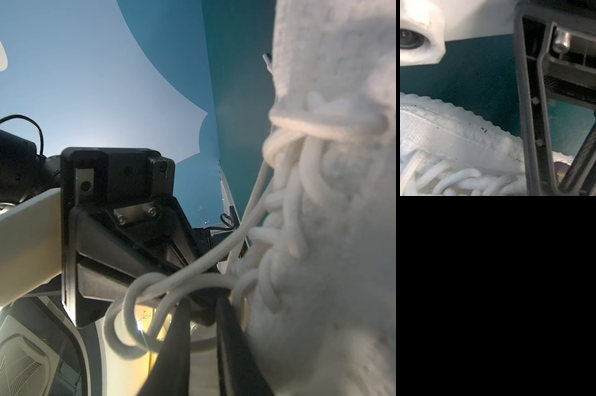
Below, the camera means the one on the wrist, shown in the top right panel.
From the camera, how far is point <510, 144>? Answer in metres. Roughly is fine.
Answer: approx. 0.15 metres
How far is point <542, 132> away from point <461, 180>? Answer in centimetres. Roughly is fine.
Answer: approx. 7 centimetres
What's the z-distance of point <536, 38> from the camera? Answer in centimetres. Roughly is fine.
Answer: approx. 8 centimetres
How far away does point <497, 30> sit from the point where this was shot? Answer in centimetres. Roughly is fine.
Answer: approx. 12 centimetres
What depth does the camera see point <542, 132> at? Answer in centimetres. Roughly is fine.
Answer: approx. 8 centimetres
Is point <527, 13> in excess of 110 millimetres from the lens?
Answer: no
